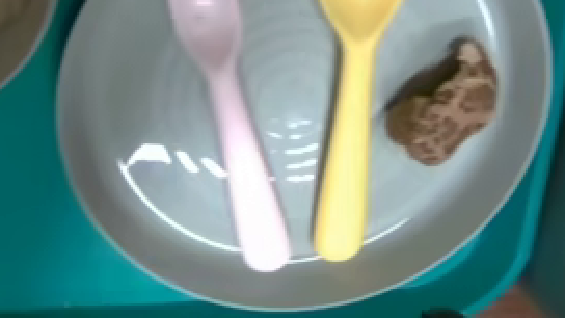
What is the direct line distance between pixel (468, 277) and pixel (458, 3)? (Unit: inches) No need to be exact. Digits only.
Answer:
5
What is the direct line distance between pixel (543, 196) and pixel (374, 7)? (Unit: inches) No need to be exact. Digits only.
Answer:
5
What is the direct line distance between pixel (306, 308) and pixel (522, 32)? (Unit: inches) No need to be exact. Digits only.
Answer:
6
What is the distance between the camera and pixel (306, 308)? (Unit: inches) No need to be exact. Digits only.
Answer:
12
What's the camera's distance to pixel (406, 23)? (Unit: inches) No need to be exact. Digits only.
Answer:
10
